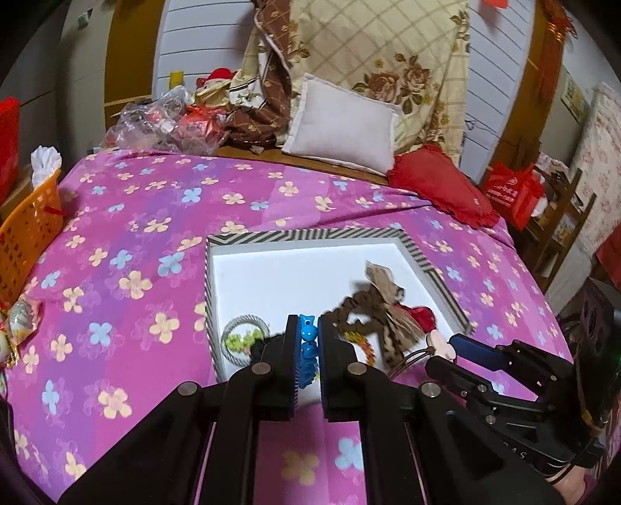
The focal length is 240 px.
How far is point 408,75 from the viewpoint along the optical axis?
0.68m

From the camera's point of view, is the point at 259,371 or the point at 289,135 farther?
the point at 289,135

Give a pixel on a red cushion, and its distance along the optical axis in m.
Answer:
[439,186], 0.651 m

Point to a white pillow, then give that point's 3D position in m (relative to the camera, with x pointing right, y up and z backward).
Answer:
(342, 124), at (0.111, 0.481, -0.741)

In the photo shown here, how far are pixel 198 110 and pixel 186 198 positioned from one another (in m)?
0.50

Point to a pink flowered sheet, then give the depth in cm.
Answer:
[136, 233], 31.7 cm

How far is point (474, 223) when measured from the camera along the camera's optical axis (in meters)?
0.60

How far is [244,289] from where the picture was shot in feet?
0.96

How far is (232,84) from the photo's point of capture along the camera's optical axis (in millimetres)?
660

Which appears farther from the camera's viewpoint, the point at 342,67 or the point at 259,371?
the point at 342,67

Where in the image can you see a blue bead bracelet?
(309, 338)

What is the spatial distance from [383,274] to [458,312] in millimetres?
143

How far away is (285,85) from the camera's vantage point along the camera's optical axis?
2.255 feet

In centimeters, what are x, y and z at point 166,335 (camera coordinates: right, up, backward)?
(-16.1, -8.3, -22.3)

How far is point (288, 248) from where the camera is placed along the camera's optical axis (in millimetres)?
353

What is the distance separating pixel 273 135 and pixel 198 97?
0.35 metres

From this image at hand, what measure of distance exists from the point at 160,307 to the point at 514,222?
1315mm

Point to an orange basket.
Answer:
[27,233]

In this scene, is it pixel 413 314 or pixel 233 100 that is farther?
pixel 233 100

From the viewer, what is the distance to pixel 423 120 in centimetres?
77.1

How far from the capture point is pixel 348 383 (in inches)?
2.94

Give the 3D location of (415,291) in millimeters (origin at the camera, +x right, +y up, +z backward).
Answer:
(168, -49, -353)
